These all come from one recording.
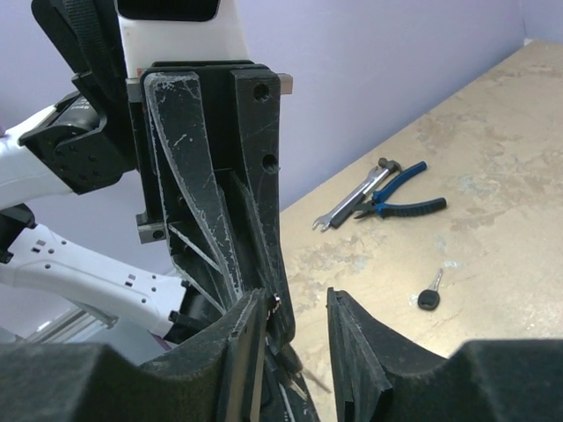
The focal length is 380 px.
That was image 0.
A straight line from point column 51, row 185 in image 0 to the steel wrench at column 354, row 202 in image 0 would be 47.3 centimeters long.
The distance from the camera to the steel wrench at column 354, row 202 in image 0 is 67.2 centimeters.
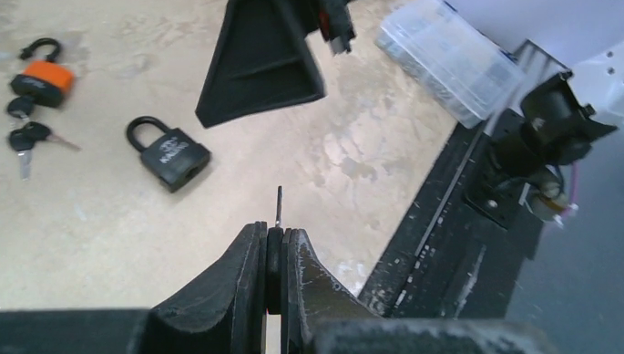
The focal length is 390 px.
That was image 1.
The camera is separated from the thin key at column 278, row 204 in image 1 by 42.9 centimeters.
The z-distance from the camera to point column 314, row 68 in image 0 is 68.4 centimeters.
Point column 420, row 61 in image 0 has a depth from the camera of 73.1 centimeters.
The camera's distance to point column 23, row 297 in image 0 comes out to 91.3 centimeters.
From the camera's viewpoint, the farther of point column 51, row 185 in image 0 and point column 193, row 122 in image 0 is point column 51, row 185 in image 0.
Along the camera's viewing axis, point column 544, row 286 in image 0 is 42.1 centimeters out.
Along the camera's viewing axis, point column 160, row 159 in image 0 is 18.2 centimeters out.
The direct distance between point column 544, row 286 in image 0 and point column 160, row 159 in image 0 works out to 44.7 centimeters.
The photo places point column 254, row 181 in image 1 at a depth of 43.4 centimeters.
